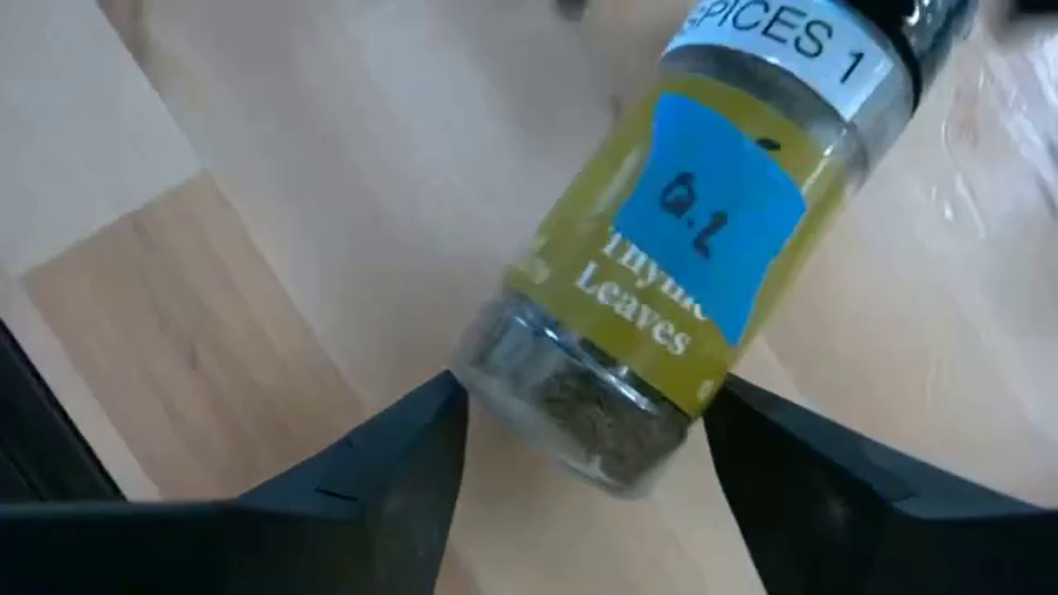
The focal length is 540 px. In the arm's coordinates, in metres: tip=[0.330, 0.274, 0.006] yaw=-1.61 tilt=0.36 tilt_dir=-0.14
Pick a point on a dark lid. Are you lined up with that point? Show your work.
Dark lid: at (928, 40)
Going straight down, the gripper lands at: (591, 390)
Offset right in the image ≈ 0.053 m
Offset up in the image ≈ 0.062 m
Image right, in the arm's axes = (cos(yaw), sin(yaw)) = (cos(-1.61), sin(-1.61)) = (-0.039, -0.999)
Image up, in the arm's axes = (-sin(yaw), cos(yaw)) = (0.999, -0.039)
Move = offset right × image right + offset up × image up = 0.053 × (-0.039, -0.999) + 0.062 × (0.999, -0.039) = (0.060, -0.055) m
New position = tip + move = (0.330, 0.274) + (0.060, -0.055) = (0.390, 0.219) m
Distance to move = √(0.060² + (-0.055)²) = 0.081 m
Lined up (within 0.02 m)? 0.081 ≥ 0.02, so no
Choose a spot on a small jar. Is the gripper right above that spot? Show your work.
Small jar: at (658, 263)
Going straight down, the gripper lands at: (591, 390)
Offset right in the image ≈ 0.007 m
Offset up in the image ≈ 0.024 m
Image right, in the arm's axes = (cos(yaw), sin(yaw)) = (cos(-1.61), sin(-1.61)) = (-0.039, -0.999)
Image up, in the arm's axes = (-sin(yaw), cos(yaw)) = (0.999, -0.039)
Move = offset right × image right + offset up × image up = 0.007 × (-0.039, -0.999) + 0.024 × (0.999, -0.039) = (0.024, -0.008) m
New position = tip + move = (0.330, 0.274) + (0.024, -0.008) = (0.354, 0.266) m
Distance to move = √(0.024² + (-0.008)²) = 0.025 m
Lined up (within 0.02 m)? 0.025 ≥ 0.02, so no
